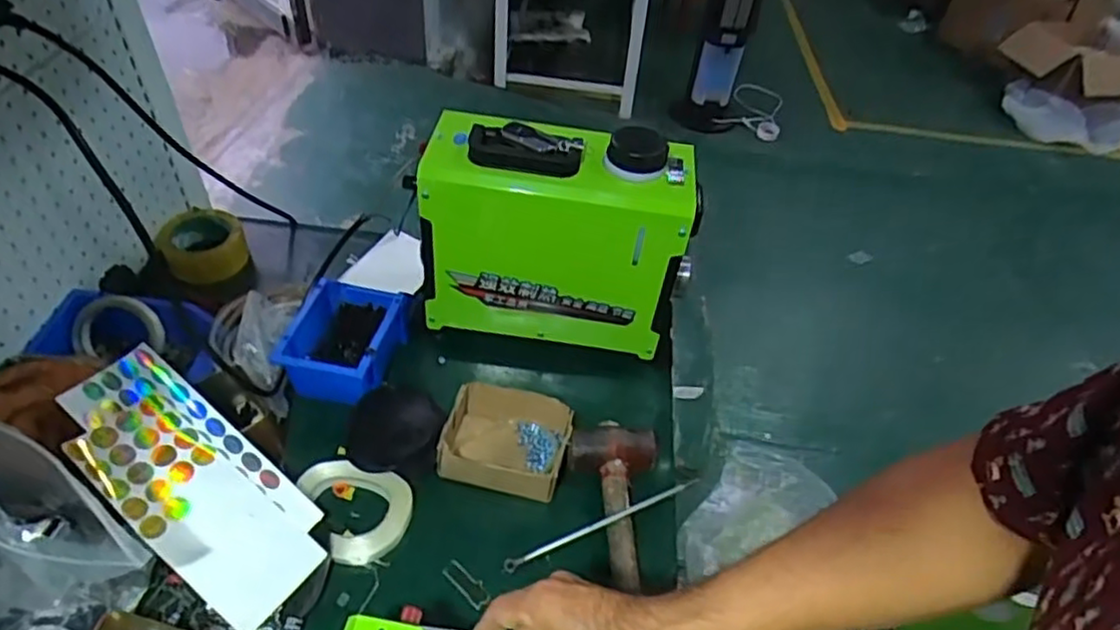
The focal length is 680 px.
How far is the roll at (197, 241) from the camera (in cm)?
97.7
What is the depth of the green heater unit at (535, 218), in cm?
82.2
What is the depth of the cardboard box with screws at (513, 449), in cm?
77.7
